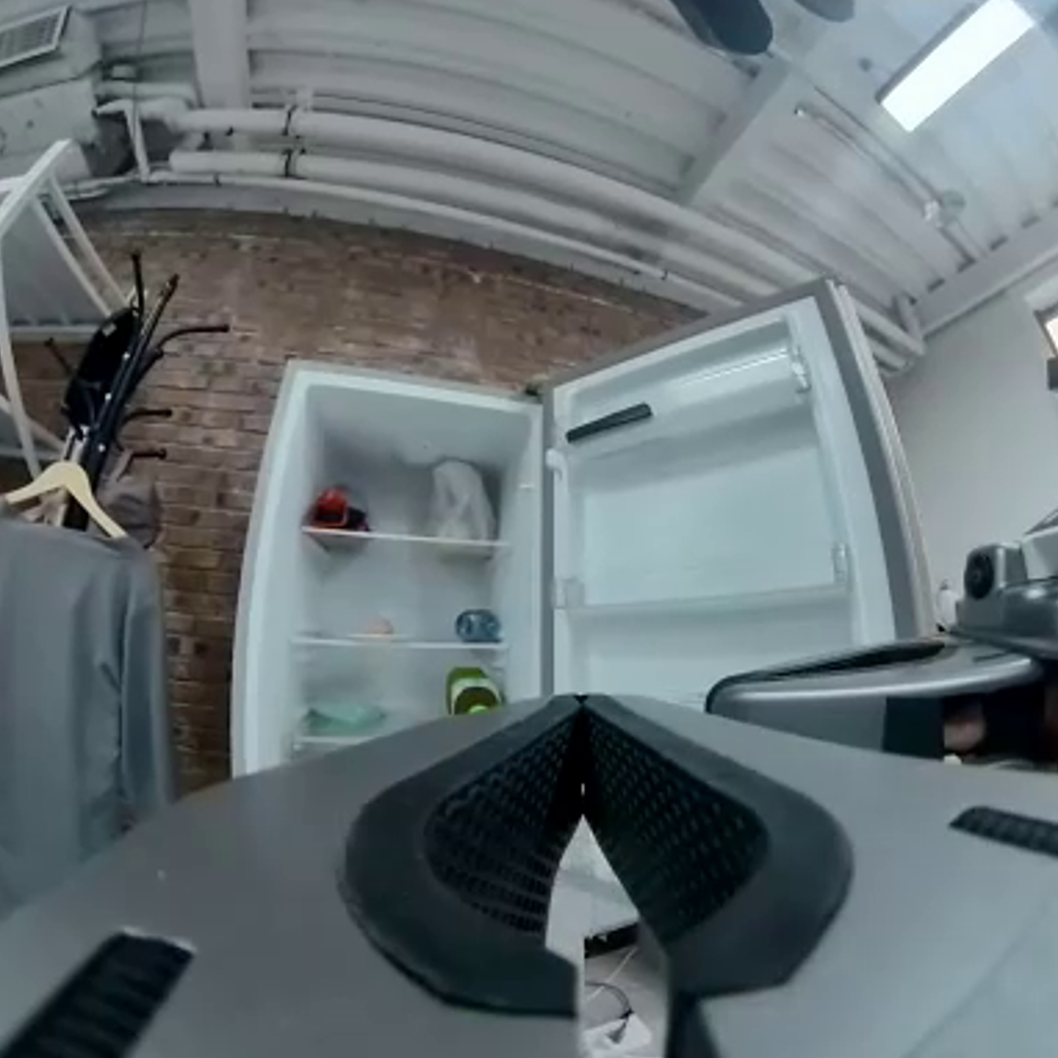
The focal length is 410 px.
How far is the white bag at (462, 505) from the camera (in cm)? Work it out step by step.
True span: about 17.0 cm
Opposite edges: (462, 463), (462, 538)
Span in pixels = 538 - 463 = 75 px
Depth = focal length * true span / span in pixels = 410 * 17.0 / 75 = 92.9 cm
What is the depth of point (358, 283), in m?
1.343
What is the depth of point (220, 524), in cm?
96.2
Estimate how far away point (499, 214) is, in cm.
143.9
